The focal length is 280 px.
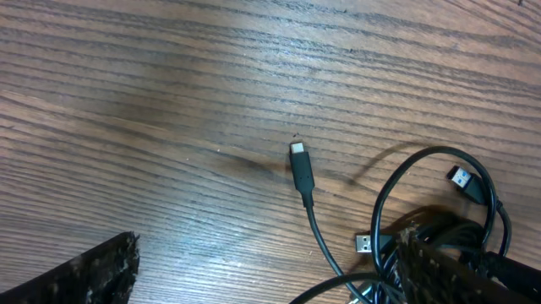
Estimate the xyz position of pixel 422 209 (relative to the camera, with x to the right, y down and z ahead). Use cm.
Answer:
(11.6, 4.3, 20.9)

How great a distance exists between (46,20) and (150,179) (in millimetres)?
96

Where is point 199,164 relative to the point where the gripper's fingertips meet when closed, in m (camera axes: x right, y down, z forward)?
(-0.043, -0.026, 0.075)

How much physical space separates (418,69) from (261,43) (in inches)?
3.99

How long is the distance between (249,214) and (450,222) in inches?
5.93

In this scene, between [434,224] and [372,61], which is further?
[434,224]

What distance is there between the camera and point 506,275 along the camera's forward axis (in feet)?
0.630

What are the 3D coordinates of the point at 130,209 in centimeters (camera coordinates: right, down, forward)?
(-8.8, 3.6, 17.2)

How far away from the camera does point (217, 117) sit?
16.3 centimetres

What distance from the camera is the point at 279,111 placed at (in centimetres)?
16.8

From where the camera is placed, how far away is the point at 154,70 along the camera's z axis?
0.491 feet

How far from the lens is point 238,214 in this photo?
0.185m

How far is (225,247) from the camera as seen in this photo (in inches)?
7.53

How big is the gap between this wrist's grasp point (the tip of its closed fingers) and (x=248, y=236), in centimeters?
10.1

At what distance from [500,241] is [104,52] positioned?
32.5cm

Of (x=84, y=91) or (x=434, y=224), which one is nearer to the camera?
(x=84, y=91)

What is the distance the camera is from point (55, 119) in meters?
0.149

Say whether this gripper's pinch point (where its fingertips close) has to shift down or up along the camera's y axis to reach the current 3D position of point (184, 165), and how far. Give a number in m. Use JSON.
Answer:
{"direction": "up", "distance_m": 0.026}

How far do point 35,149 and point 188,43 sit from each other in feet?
0.341

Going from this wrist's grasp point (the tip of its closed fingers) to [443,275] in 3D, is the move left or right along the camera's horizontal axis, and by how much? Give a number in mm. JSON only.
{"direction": "right", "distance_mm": 46}

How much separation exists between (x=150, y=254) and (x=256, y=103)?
123 mm

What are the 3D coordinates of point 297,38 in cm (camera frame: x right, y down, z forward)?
(1.5, -6.5, 15.7)

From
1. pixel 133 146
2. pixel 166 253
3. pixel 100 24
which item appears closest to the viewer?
pixel 100 24

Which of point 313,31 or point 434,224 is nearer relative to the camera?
point 313,31

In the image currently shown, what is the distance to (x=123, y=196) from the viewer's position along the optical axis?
0.553ft

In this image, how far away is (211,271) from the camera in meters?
0.195

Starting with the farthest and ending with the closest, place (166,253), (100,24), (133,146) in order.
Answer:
1. (166,253)
2. (133,146)
3. (100,24)
